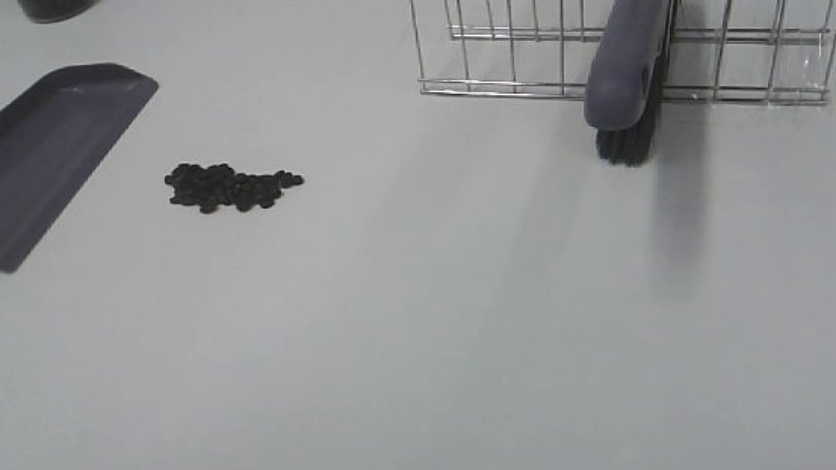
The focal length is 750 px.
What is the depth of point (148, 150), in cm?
58.0
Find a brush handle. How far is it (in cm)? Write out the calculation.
Position in the image: (620, 76)
Endpoints: (596, 55), (653, 70)
Span in pixels = sqrt((653 - 596)**2 + (70 - 55)**2) = 59 px
Actual span ~ 2.8 cm
Distance from the camera = focal length * actual span / span in pixels = 750 * 2.8 / 59 = 35.6 cm
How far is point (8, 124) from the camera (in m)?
0.618
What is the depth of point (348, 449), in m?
0.395
